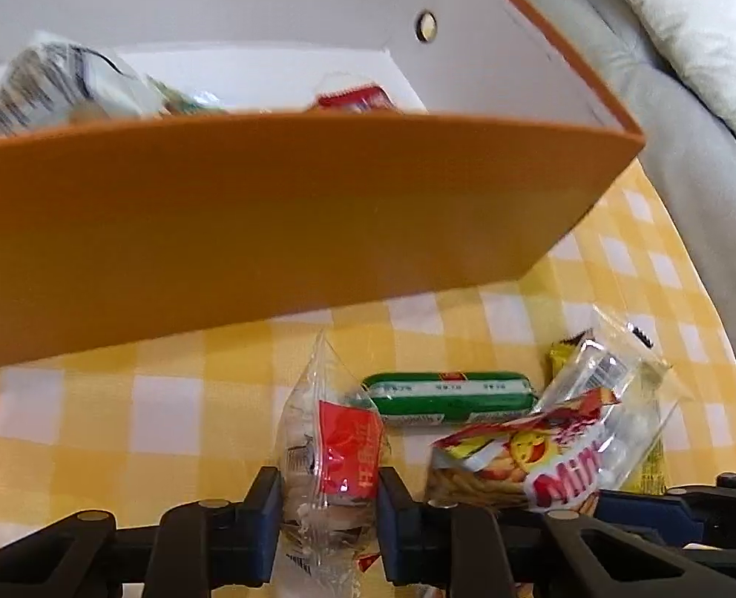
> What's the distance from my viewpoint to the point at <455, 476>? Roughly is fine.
15 cm
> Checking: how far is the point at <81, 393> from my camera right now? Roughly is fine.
19 cm
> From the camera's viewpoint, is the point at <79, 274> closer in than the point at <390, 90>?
yep
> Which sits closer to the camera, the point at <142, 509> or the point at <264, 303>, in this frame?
the point at <142, 509>
